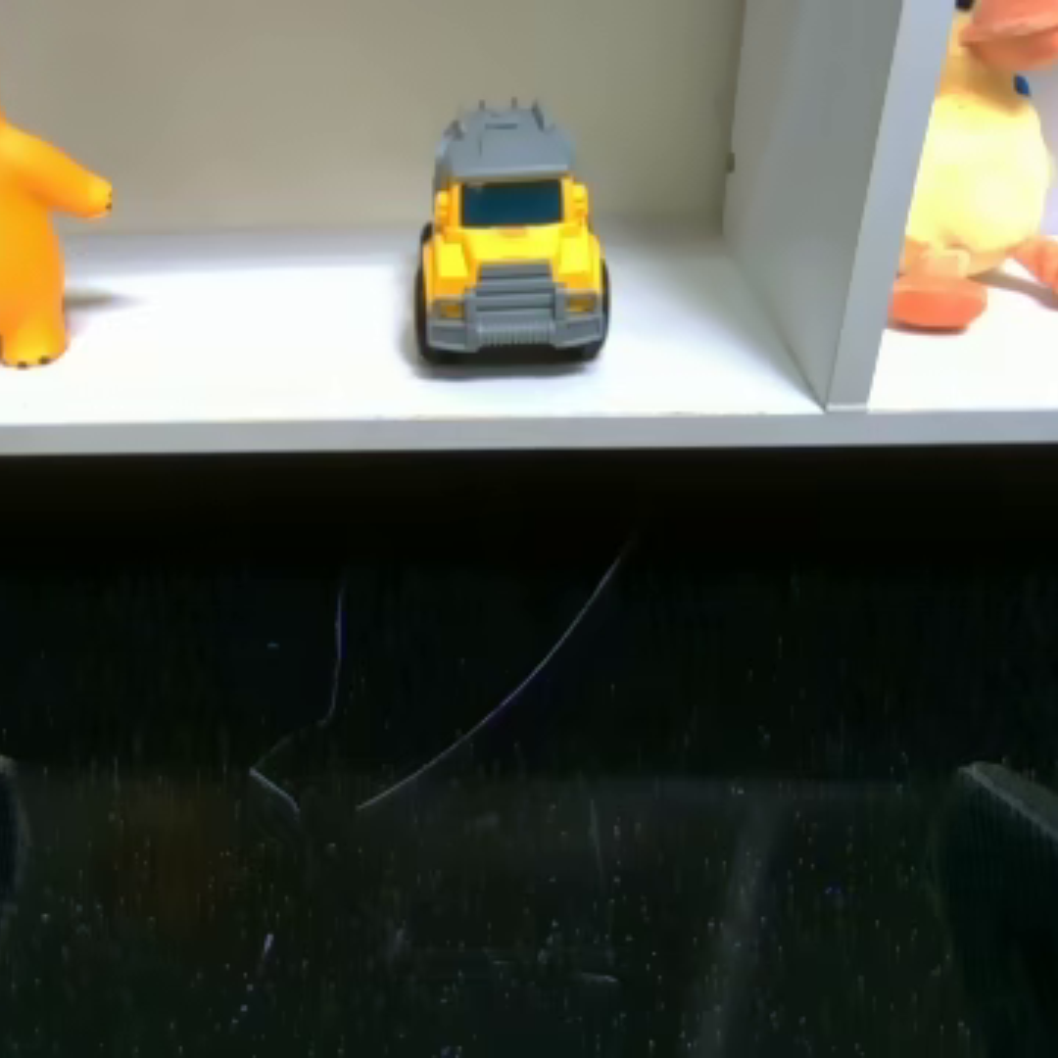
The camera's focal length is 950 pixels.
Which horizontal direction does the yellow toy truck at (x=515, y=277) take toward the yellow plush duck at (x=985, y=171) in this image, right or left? Right.
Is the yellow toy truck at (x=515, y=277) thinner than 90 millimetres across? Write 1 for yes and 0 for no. 1
